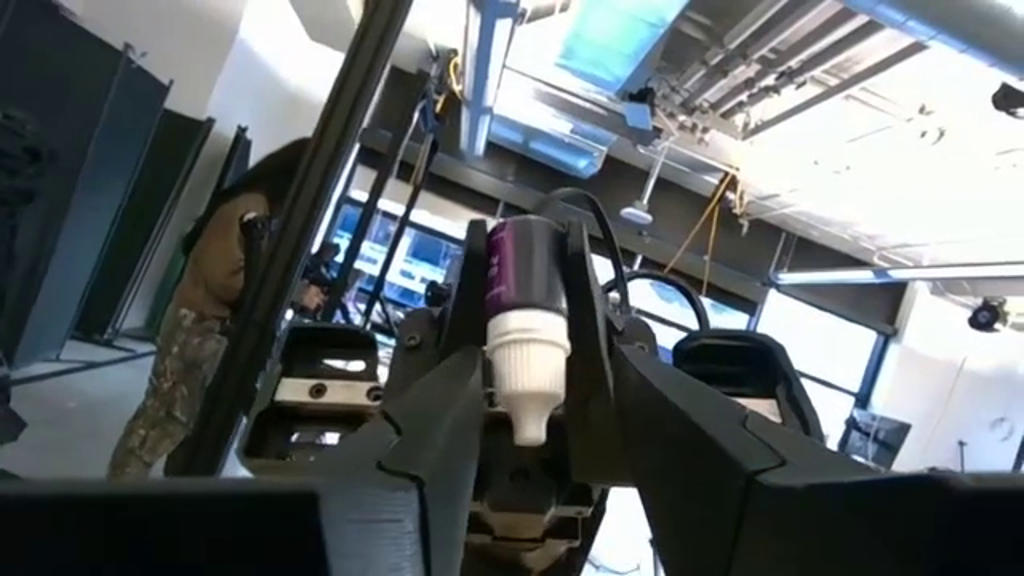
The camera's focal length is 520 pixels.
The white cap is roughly 1.4 centimeters across.
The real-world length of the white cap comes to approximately 2.8 centimeters.
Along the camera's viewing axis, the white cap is 10.8 centimeters out.
